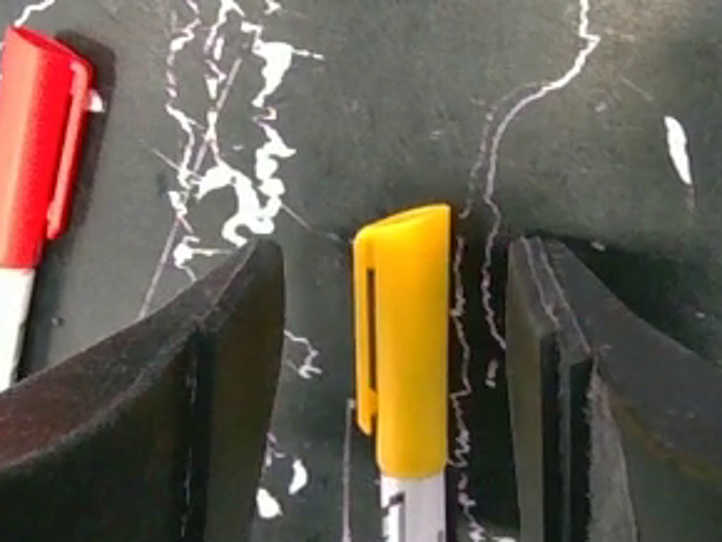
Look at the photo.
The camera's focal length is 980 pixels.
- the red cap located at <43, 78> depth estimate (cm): 16.4
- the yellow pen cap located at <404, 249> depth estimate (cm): 14.5
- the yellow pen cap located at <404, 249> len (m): 0.041
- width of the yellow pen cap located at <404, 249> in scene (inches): 0.5
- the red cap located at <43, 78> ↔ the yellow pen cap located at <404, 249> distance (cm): 7.0
